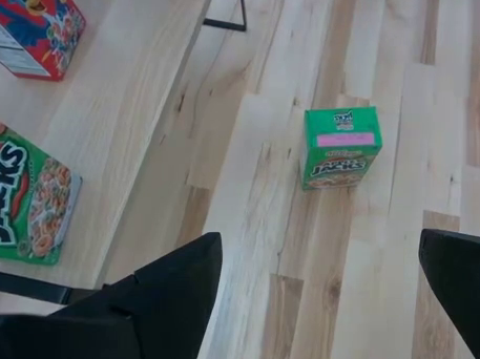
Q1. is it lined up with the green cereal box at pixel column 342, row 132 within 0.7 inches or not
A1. No.

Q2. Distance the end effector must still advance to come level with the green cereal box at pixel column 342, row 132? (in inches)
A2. 8.9 inches.

